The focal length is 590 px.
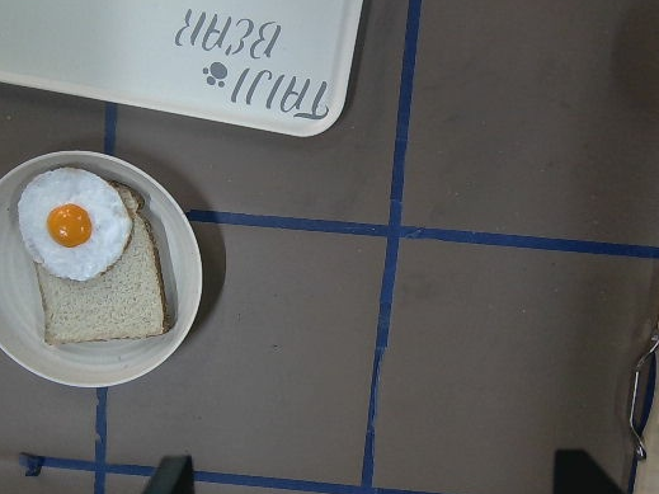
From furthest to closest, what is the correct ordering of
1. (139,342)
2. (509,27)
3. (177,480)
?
1. (139,342)
2. (509,27)
3. (177,480)

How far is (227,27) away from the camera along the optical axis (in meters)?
0.478

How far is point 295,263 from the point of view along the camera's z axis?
505 millimetres

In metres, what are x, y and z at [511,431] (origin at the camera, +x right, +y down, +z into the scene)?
(0.161, 0.164, 0.520)

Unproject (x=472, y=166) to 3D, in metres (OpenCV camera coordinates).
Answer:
(0.119, -0.067, 0.489)

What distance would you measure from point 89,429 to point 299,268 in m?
0.244

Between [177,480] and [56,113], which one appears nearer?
[177,480]

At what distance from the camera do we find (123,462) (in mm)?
537

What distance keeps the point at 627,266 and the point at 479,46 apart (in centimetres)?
22.3

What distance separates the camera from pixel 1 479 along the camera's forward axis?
0.544 m

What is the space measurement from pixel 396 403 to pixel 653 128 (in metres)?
0.315

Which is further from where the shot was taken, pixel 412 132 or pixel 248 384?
pixel 248 384

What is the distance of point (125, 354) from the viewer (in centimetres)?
51.5

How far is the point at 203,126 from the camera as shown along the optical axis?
1.613 feet

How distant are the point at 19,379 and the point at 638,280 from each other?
55.0cm

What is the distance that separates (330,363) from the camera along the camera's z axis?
51.7 cm

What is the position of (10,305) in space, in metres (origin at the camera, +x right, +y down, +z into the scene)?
(-0.276, 0.051, 0.507)

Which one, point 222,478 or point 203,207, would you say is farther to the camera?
point 222,478

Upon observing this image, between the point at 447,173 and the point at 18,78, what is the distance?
0.365m

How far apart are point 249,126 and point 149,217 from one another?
0.377ft

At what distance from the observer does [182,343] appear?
519mm

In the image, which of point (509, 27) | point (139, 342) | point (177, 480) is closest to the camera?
point (177, 480)

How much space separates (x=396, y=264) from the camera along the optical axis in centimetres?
50.2
